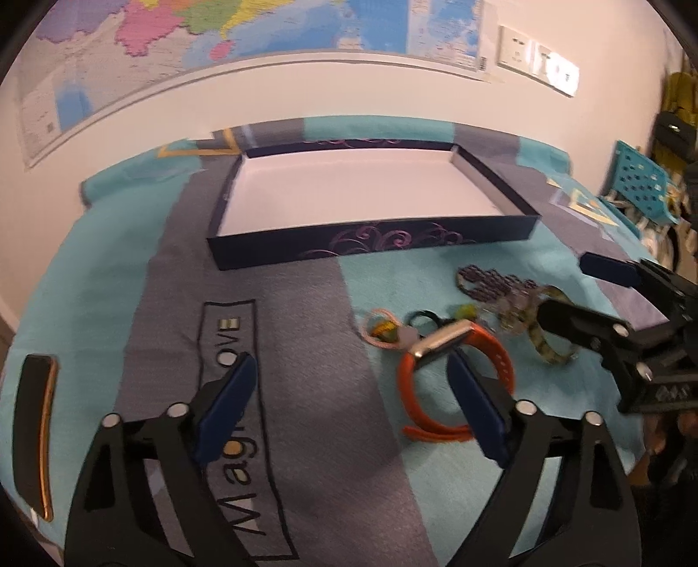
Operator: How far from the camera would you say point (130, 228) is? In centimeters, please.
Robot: That's 23.3 centimeters.
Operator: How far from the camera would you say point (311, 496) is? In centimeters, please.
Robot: That's 9.6 centimeters.
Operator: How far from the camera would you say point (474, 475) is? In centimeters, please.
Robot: That's 10.1 centimeters.
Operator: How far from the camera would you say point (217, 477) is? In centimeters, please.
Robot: That's 9.4 centimeters.
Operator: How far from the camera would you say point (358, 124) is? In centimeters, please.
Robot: That's 36.5 centimeters.
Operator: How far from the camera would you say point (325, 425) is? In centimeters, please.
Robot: That's 12.2 centimeters.
